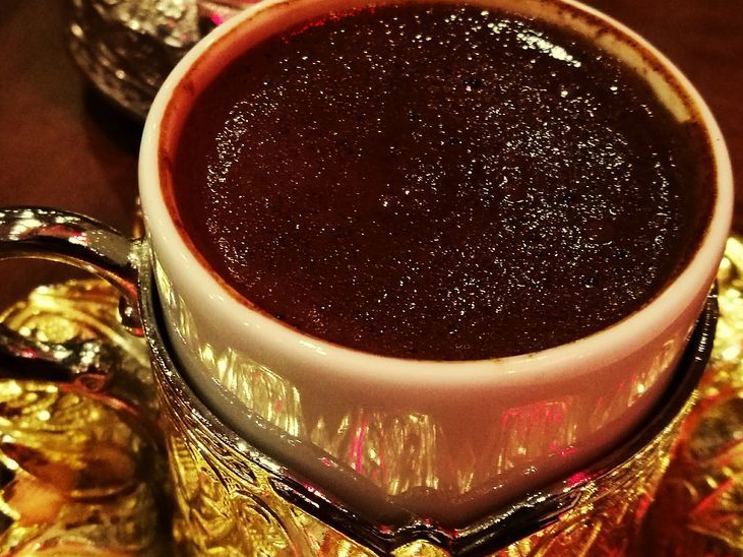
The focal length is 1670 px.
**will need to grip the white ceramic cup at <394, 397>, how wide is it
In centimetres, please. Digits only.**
5.7

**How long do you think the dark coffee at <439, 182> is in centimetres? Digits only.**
5.9

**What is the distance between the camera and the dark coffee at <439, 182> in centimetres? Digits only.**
18.2

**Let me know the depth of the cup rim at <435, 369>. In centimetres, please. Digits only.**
15.9

